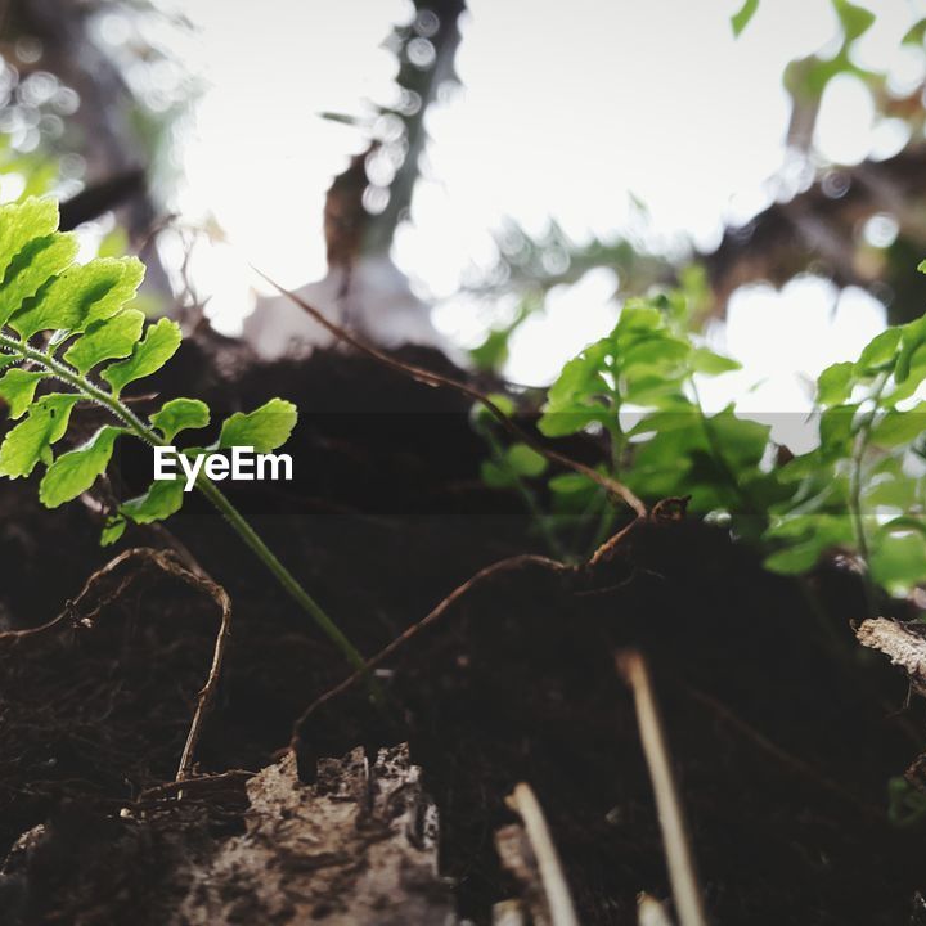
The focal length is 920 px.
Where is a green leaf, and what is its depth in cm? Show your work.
Location: (81, 297)
Opposite edges: (14, 328), (144, 265)
Apparent size = √((144 − 14)² + (328 − 265)²) = 144 px
Real size ≈ 1.9 cm
Depth = focal length × real size / apparent size = 920 × 1.9 / 144 = 12.1 cm
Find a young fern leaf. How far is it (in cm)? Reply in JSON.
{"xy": [25, 345], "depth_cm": 12.3}
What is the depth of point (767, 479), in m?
0.17
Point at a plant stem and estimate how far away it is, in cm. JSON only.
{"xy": [152, 439], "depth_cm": 13.2}
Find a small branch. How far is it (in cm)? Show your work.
Location: (463, 391)
Opposite edges: (250, 265), (644, 506)
Apparent size = √((644 − 250)² + (506 − 265)²) = 462 px
Real size ≈ 7.5 cm
Depth = focal length × real size / apparent size = 920 × 7.5 / 462 = 14.9 cm
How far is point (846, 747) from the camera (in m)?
0.16
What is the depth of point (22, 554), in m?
0.17
